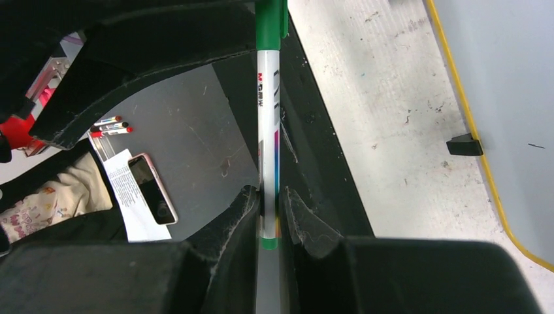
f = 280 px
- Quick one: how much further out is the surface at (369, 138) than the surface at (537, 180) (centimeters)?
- 11.9 cm.
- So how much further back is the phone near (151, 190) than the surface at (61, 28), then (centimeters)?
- 51.2 cm.
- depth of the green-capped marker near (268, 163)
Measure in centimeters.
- 13.5 cm.
